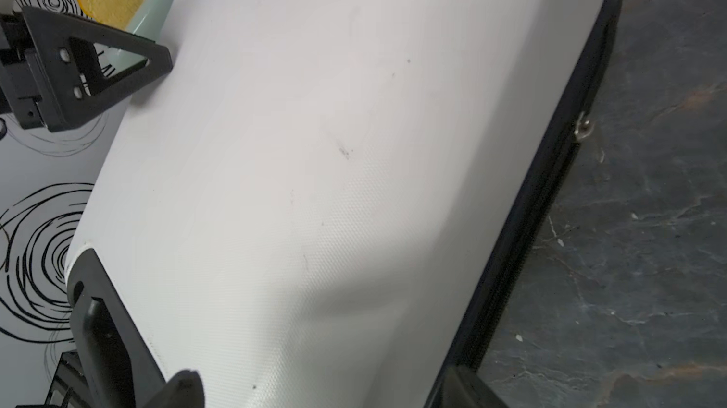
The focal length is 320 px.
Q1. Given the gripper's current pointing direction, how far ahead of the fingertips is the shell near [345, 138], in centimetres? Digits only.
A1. 6.1

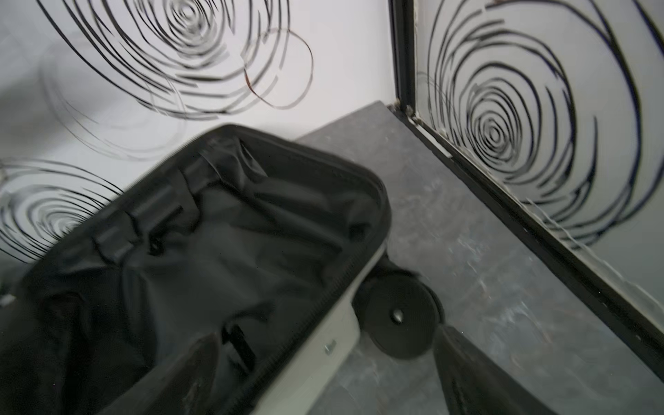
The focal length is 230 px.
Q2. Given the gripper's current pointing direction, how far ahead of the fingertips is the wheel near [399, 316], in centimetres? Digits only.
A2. 6.2

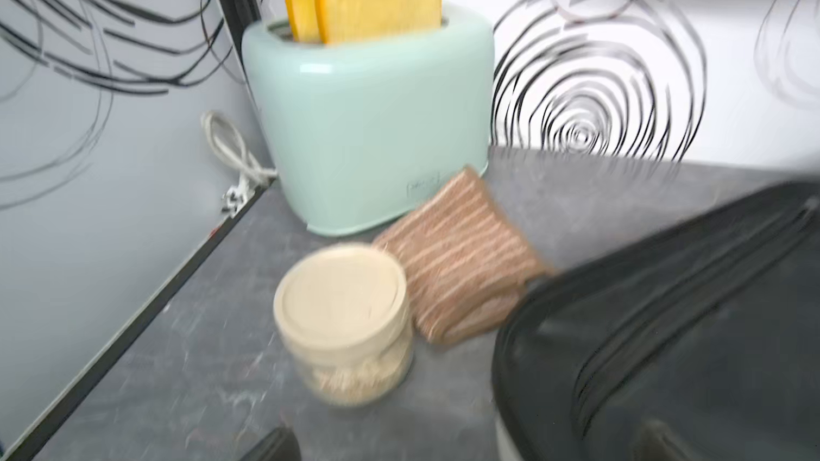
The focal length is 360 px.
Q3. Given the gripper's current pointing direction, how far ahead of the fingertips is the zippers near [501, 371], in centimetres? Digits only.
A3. 6.4

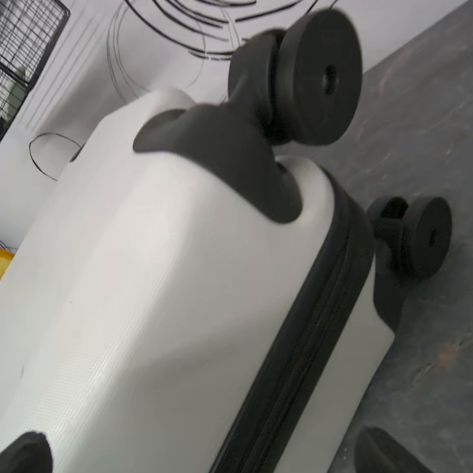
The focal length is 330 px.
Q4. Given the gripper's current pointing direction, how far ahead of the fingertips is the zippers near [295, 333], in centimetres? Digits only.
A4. 6.9

